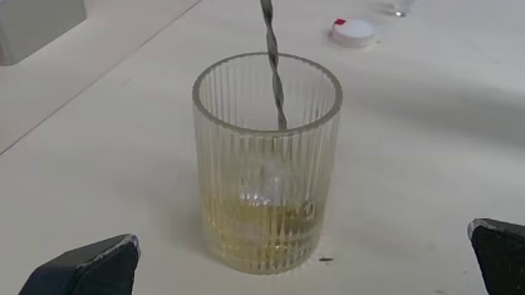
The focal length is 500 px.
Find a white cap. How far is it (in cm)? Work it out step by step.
Pixel: (351, 32)
Edge pixels: (330, 33), (374, 33)
Size in the image = 374 - 330 = 44 px
Real size ≈ 3.9 cm
Depth = focal length · real size / size in the image = 500 · 3.9 / 44 = 44.3 cm
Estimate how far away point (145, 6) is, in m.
0.506
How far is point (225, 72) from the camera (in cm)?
24.2
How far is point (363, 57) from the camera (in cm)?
42.9
